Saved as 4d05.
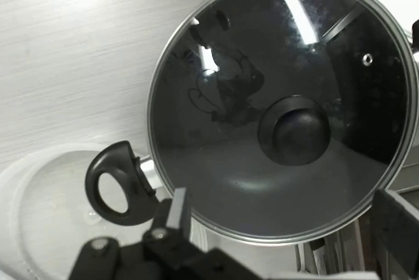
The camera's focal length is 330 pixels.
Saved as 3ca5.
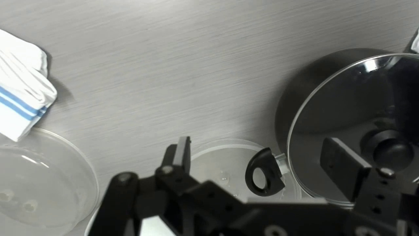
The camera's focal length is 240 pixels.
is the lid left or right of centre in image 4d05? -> Right
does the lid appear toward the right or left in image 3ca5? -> Right
